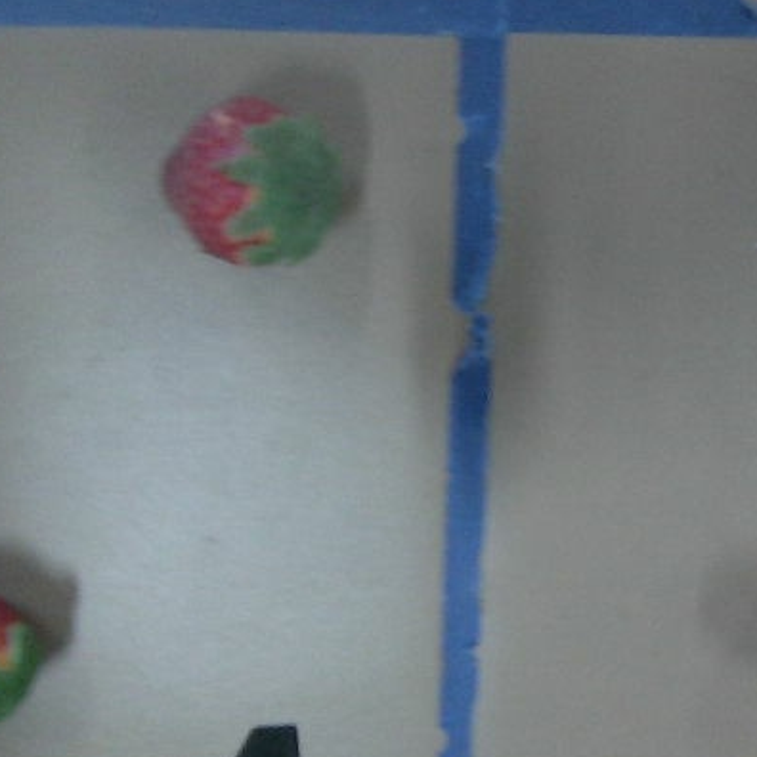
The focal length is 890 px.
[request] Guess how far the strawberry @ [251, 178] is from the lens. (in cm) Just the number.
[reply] 16.2
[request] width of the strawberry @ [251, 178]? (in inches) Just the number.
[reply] 1.2
